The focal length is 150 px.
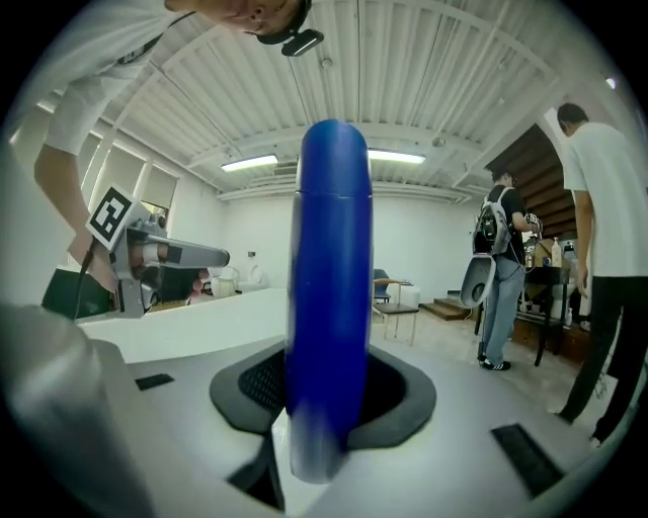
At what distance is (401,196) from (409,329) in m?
2.841

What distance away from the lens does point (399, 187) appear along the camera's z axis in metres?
2.785

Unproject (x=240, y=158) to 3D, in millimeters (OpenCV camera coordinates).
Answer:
(-1581, -1893, 2348)

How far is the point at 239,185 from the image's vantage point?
351.9 centimetres

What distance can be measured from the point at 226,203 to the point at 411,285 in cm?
511.5

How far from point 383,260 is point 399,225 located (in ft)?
2.932

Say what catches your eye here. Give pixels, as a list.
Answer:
- bottle [329,272]

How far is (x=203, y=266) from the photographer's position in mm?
151

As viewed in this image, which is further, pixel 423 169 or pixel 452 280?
pixel 452 280

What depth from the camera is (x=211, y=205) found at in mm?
3272

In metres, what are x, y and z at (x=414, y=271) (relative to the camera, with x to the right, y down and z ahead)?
(2.000, 0.281, 3.115)

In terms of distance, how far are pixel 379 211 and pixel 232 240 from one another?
3765mm

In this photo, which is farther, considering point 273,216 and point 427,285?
point 273,216

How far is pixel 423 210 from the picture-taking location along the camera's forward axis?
10.268 feet

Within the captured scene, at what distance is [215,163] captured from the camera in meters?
2.499

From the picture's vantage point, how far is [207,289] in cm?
327.4

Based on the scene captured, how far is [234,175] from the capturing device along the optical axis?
304.3 centimetres

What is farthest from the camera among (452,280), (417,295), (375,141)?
(452,280)
